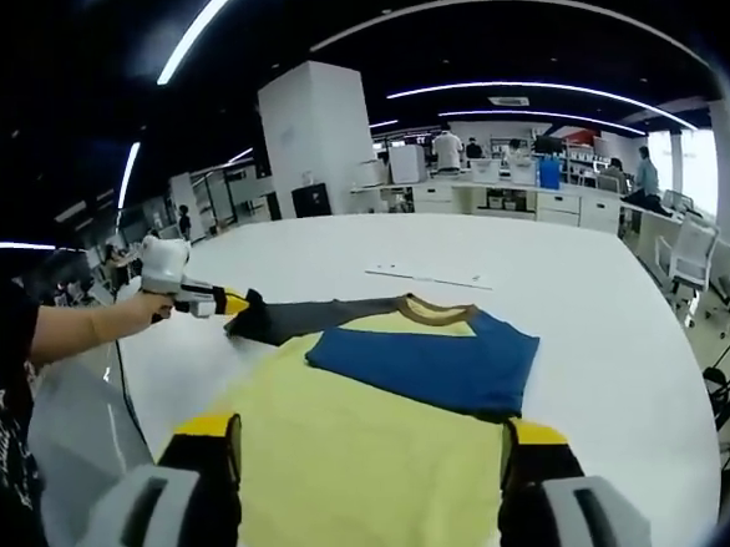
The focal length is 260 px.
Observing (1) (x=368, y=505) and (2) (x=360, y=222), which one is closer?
(1) (x=368, y=505)

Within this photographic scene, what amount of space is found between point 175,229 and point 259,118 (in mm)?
2979

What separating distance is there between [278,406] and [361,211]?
10.161ft

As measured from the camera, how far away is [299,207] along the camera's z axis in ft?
9.642

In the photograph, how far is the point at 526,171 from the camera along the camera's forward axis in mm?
1867

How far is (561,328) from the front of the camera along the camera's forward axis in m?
0.314

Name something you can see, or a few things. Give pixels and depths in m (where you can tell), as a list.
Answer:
- grey sleeve (315, 315): 0.460 m
- thin pale strip (427, 278): 0.535 m
- brown collar (435, 309): 0.420 m
- white table (602, 353)
- yellow shirt (365, 459): 0.204 m

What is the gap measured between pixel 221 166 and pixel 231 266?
5.765 m

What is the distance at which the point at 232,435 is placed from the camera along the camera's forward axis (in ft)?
0.249

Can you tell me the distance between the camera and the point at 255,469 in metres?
0.199

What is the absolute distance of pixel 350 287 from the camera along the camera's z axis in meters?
0.551

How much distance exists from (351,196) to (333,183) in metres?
0.278

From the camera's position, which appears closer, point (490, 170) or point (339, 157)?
point (490, 170)

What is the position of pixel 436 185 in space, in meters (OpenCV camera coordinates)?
(0.664, -0.835, 2.297)

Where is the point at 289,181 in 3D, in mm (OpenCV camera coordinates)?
(-993, -1241, 3250)

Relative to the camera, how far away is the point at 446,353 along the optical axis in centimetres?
31.9

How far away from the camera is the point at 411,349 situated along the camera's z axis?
0.336 meters

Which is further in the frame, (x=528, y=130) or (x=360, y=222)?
(x=528, y=130)
